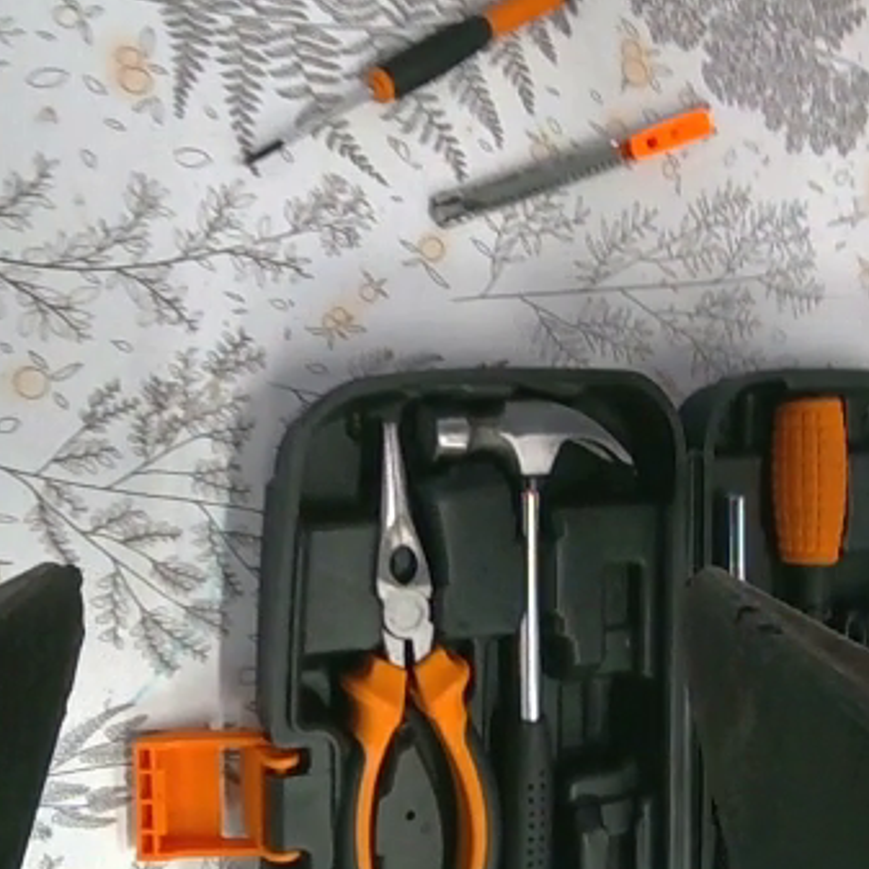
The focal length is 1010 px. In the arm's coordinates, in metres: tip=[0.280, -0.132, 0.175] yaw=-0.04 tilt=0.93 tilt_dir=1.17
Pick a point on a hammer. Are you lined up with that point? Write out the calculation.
Hammer: pixel (529, 431)
Spot straight below the gripper: (145, 503)
Error right in the image ≈ 0.117 m
Error up in the image ≈ 0.022 m
Image right, in the arm's axes = (cos(yaw), sin(yaw)) = (cos(-0.04), sin(-0.04)) = (0.999, -0.040)
Image up, in the arm's axes = (-sin(yaw), cos(yaw)) = (0.040, 0.999)
Move = error right · image right + error up · image up = 0.117 · (0.999, -0.040) + 0.022 · (0.040, 0.999) = (0.118, 0.017) m
New position = tip + move = (0.280, -0.132) + (0.118, 0.017) = (0.398, -0.115) m
Length of the move = √(0.118² + 0.017²) = 0.119 m
Lined up (within 0.02 m)? 0.119 ≥ 0.02, so no
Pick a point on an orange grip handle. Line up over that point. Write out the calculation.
Orange grip handle: pixel (442, 674)
Spot straight below the gripper: (145, 503)
Error right in the image ≈ 0.085 m
Error up in the image ≈ -0.054 m
Image right, in the arm's axes = (cos(yaw), sin(yaw)) = (cos(-0.04), sin(-0.04)) = (0.999, -0.040)
Image up, in the arm's axes = (-sin(yaw), cos(yaw)) = (0.040, 0.999)
Move = error right · image right + error up · image up = 0.085 · (0.999, -0.040) + (-0.054) · (0.040, 0.999) = (0.083, -0.057) m
New position = tip + move = (0.280, -0.132) + (0.083, -0.057) = (0.363, -0.189) m
Length of the move = √(0.083² + (-0.057)²) = 0.101 m
Lined up already (within 0.02 m)? 0.101 ≥ 0.02, so no
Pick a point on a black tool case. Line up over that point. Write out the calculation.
Black tool case: pixel (627, 532)
Spot straight below the gripper: (145, 503)
Error right in the image ≈ 0.156 m
Error up in the image ≈ -0.012 m
Image right, in the arm's axes = (cos(yaw), sin(yaw)) = (cos(-0.04), sin(-0.04)) = (0.999, -0.040)
Image up, in the arm's axes = (-sin(yaw), cos(yaw)) = (0.040, 0.999)
Move = error right · image right + error up · image up = 0.156 · (0.999, -0.040) + (-0.012) · (0.040, 0.999) = (0.155, -0.018) m
New position = tip + move = (0.280, -0.132) + (0.155, -0.018) = (0.435, -0.150) m
Length of the move = √(0.155² + (-0.018)²) = 0.156 m
Lined up already (within 0.02 m)? 0.156 ≥ 0.02, so no
